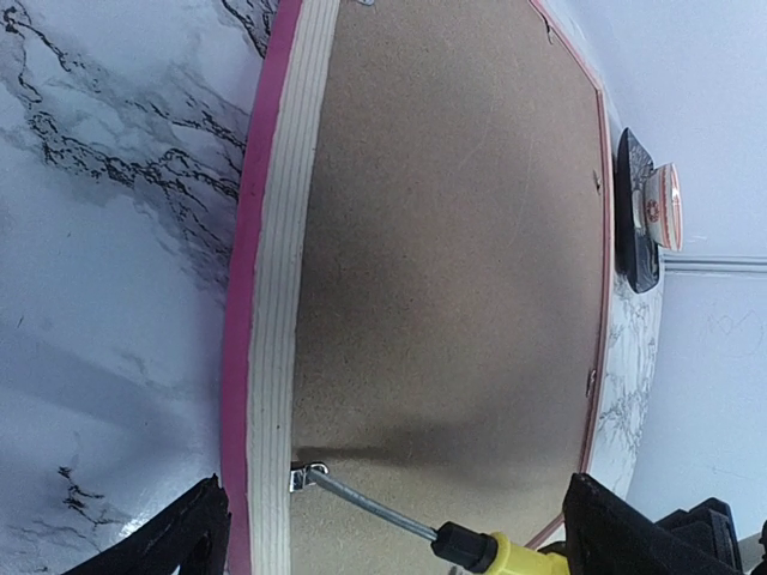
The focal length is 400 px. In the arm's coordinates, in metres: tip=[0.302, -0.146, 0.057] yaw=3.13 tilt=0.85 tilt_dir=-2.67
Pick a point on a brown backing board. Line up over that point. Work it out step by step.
Brown backing board: at (454, 240)
Spot straight below the gripper: (305, 455)
Offset right in the image ≈ 0.078 m
Offset up in the image ≈ 0.070 m
Image right, in the arm's axes = (cos(yaw), sin(yaw)) = (cos(3.13), sin(3.13)) = (-1.000, 0.012)
Image up, in the arm's axes = (-sin(yaw), cos(yaw)) = (-0.012, -1.000)
Move = offset right × image right + offset up × image up = 0.078 × (-1.000, 0.012) + 0.070 × (-0.012, -1.000) = (-0.079, -0.069) m
New position = tip + move = (0.302, -0.146) + (-0.079, -0.069) = (0.223, -0.215) m
Length of the move = √((-0.079)² + (-0.069)²) = 0.105 m
Already lined up (within 0.02 m)? 0.105 ≥ 0.02, so no
